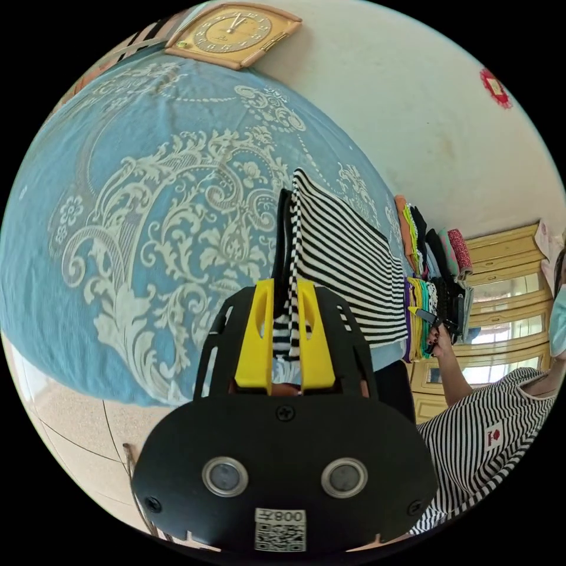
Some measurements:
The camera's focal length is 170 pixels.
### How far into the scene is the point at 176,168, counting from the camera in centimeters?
Around 16.2 cm

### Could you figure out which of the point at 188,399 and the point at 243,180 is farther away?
The point at 243,180

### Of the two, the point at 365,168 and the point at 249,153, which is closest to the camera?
The point at 249,153

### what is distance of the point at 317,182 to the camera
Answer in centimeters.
Around 35.0 cm

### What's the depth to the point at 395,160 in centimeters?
Around 66.6 cm

